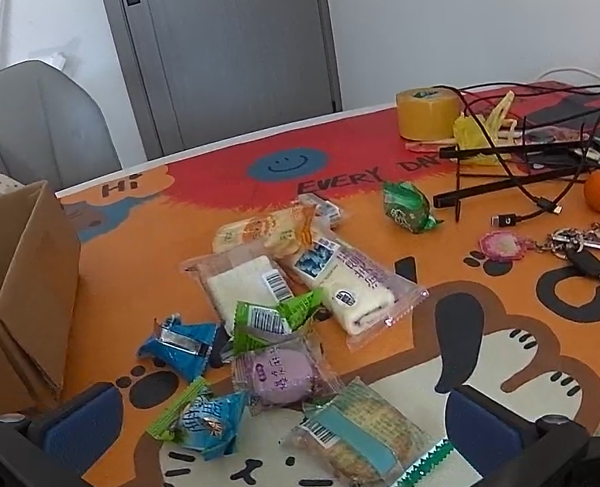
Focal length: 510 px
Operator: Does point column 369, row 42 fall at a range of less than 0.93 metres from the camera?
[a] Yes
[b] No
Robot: [b]
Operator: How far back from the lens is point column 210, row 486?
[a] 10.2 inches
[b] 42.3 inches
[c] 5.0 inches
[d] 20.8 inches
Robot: [a]
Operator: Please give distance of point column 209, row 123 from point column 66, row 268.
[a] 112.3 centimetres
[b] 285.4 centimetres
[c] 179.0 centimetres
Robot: [c]
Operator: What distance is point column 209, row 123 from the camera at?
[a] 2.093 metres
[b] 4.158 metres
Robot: [a]
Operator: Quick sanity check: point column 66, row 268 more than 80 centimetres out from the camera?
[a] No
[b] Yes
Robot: [a]
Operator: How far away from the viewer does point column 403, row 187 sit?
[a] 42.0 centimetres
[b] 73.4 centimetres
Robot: [a]
